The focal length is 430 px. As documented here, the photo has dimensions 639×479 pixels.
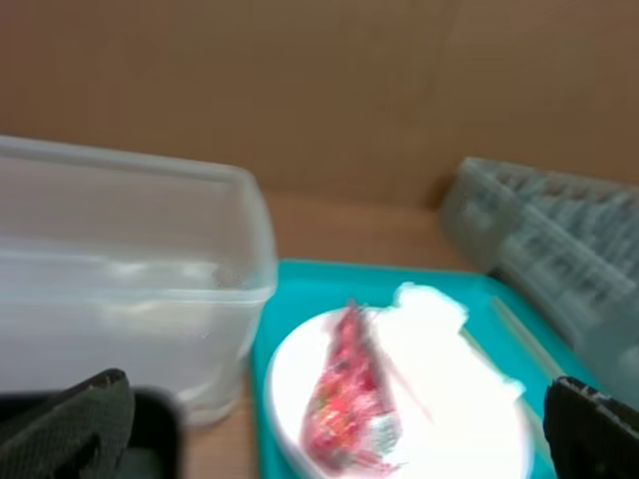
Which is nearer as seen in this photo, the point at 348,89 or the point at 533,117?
the point at 348,89

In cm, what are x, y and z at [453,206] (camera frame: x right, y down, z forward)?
(19.6, -4.8, 62.4)

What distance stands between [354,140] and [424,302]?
0.320m

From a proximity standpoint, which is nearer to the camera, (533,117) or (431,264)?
(431,264)

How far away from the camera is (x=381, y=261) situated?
512 mm

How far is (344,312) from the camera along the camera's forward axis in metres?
0.344

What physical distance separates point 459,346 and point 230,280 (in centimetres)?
20.2

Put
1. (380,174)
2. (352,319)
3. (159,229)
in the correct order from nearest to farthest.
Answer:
(352,319)
(159,229)
(380,174)

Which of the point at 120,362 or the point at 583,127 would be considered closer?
the point at 120,362

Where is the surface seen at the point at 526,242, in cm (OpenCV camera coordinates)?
(23.9, 0.4, 48.6)

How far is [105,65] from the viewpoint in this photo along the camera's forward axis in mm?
508

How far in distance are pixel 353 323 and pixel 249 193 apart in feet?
0.426

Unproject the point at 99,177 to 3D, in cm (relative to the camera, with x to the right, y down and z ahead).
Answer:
(-17.6, -5.0, 35.5)

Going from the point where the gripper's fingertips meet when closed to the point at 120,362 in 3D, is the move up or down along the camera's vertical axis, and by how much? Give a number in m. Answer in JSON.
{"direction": "down", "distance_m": 0.031}

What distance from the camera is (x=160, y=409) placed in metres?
0.236

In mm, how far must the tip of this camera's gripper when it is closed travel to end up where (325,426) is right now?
192

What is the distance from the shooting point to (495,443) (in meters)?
0.299

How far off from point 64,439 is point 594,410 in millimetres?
94

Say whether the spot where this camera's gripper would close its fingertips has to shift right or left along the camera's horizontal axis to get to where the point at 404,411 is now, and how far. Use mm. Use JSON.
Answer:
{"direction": "right", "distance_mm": 57}

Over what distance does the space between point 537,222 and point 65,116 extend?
566 millimetres

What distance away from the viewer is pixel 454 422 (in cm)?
31.0

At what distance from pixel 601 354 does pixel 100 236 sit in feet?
1.513

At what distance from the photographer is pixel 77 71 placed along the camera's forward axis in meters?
0.506

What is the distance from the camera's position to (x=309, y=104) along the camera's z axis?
575 mm

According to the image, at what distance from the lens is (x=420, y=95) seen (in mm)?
599

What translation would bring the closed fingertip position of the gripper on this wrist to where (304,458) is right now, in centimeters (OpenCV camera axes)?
(-1.2, 9.1, 15.1)

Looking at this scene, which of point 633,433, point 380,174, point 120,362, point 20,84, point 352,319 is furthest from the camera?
point 380,174
